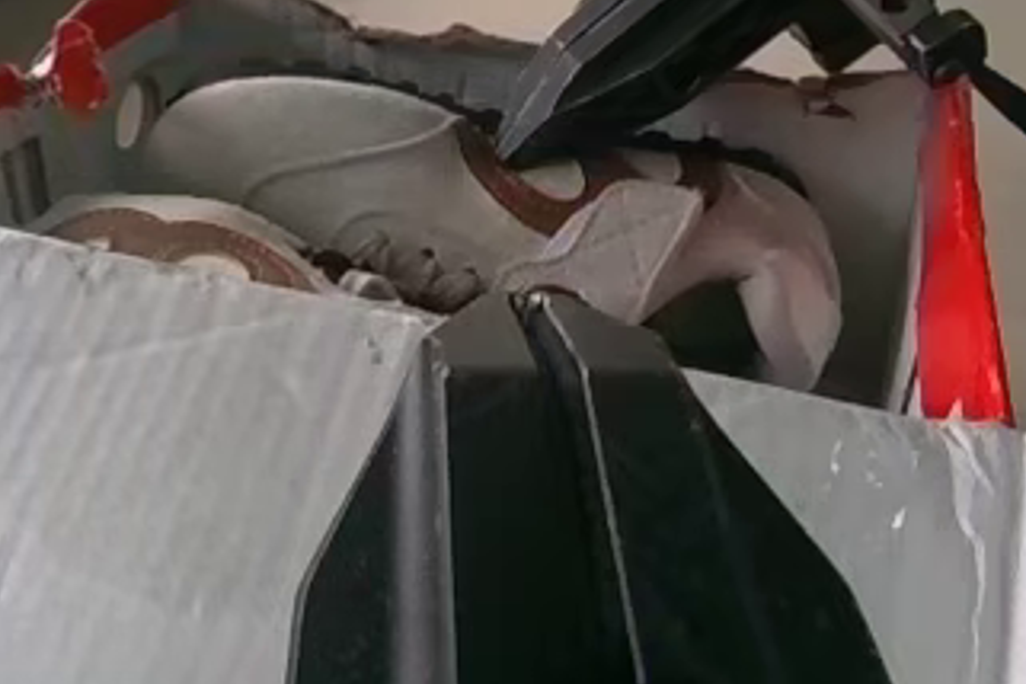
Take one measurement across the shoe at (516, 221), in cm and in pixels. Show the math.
True size ≈ 14.3 cm
Endpoints: (140, 140), (840, 292)
Apparent size = sqrt((840 - 140)^2 + (292 - 140)^2) = 716 px
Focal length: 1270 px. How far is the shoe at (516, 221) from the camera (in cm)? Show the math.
Depth = focal length * true size / apparent size = 1270 * 14.3 / 716 = 25.4 cm
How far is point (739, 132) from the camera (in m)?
0.258
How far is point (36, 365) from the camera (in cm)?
14.3
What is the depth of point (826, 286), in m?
0.234
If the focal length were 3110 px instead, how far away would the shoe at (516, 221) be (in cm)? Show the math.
Depth = focal length * true size / apparent size = 3110 * 14.3 / 716 = 62.1 cm
